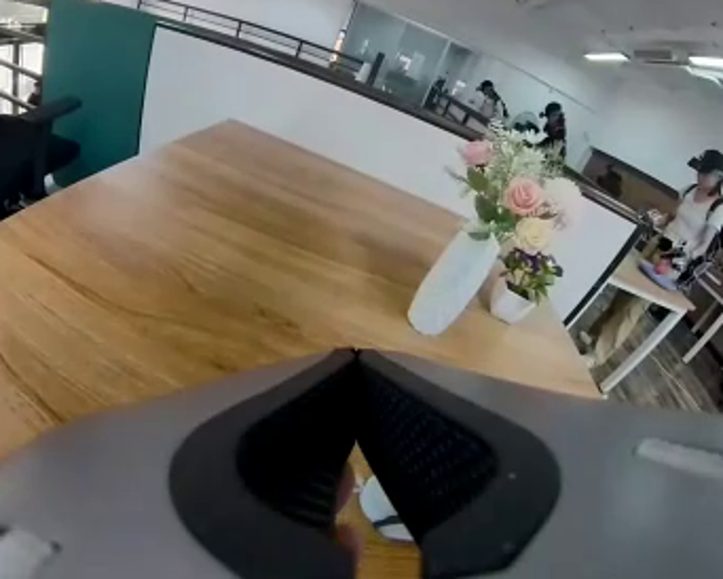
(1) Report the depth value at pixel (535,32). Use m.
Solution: Somewhere near 3.818 meters.
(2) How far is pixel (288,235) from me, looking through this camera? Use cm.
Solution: The depth is 54.1 centimeters.
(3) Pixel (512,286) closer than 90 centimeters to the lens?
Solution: yes
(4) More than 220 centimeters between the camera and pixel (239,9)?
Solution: yes
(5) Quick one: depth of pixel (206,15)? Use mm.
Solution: About 3968 millimeters.
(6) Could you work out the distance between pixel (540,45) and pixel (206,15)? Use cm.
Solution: It's about 609.0 centimeters.
